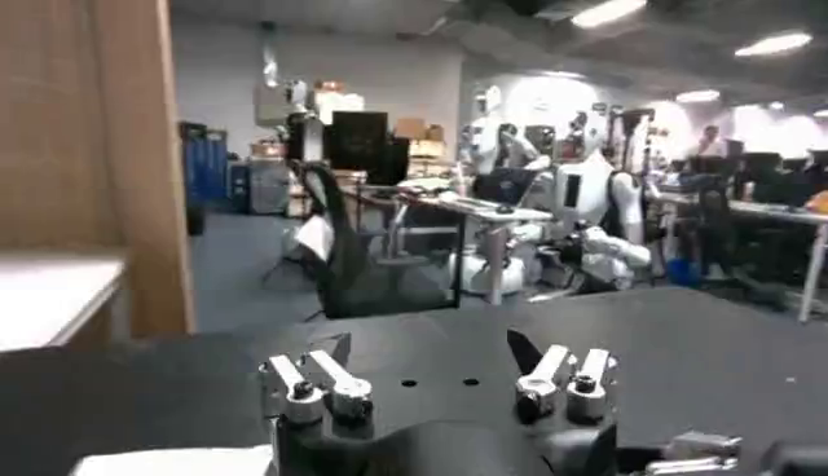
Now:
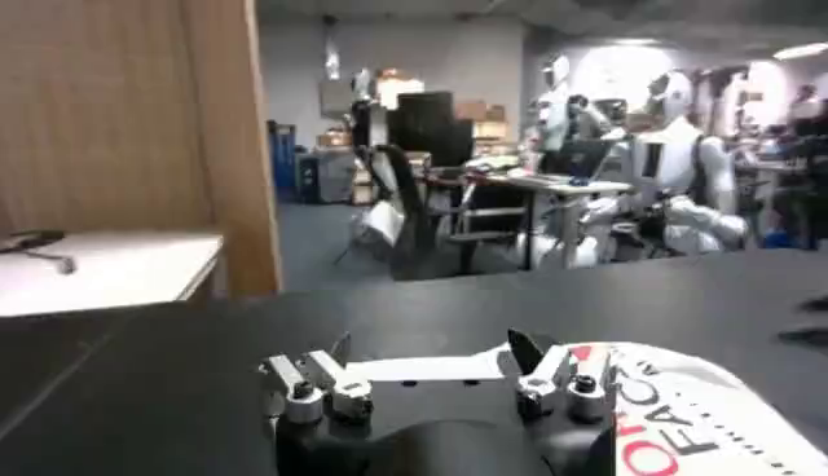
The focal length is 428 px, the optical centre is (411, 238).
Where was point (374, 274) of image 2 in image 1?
[304, 292]
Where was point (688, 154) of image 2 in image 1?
[603, 187]
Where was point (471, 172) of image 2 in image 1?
[404, 193]
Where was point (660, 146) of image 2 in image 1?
[579, 178]
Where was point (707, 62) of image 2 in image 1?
[623, 99]
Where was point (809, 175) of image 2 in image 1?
[701, 208]
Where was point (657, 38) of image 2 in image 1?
[582, 73]
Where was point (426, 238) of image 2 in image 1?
[355, 260]
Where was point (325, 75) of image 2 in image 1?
[262, 82]
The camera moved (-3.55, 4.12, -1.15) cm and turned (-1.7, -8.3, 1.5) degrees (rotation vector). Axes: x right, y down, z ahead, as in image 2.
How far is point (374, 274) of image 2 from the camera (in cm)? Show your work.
Same point in image 1: (304, 292)
Lens distortion: small
Corrected for the turn = (304, 292) rotated by (1.7, 8.3, -1.5) degrees = (369, 280)
Parallax in y = 280 - 274 = 6 px, too small to triangulate
Estimated depth ≈ 329.7 cm
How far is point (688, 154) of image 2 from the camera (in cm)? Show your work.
Same point in image 1: (603, 187)
Lens distortion: small
Corrected for the turn = (603, 187) rotated by (1.7, 8.3, -1.5) degrees = (683, 163)
Parallax in y = 163 - 154 = 9 px, too small to triangulate
Estimated depth ≈ 185.7 cm
